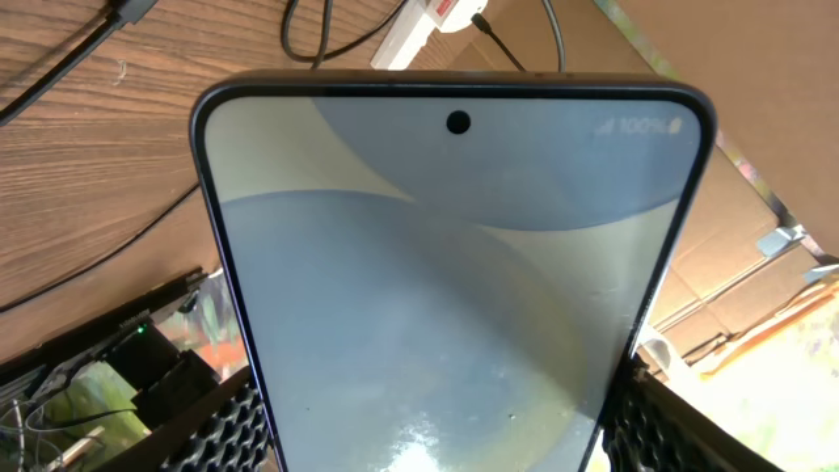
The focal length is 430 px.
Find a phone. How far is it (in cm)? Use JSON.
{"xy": [447, 207], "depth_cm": 6.5}
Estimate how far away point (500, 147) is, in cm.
6.0
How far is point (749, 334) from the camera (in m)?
0.895
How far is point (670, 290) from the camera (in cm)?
90.9
